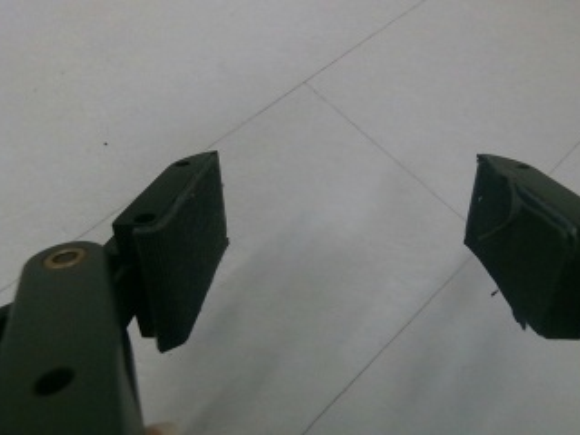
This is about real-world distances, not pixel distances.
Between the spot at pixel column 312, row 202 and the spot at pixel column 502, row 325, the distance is 74 millimeters.
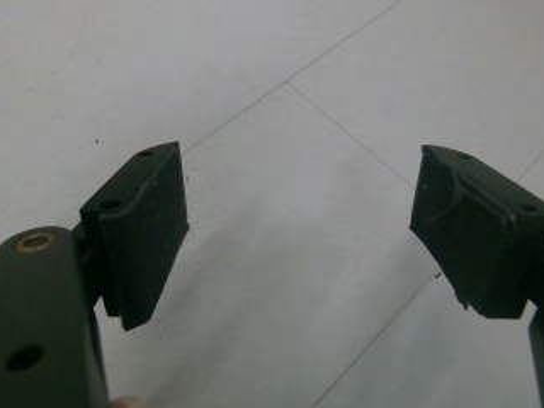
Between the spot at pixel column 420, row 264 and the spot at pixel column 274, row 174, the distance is 61 millimeters.
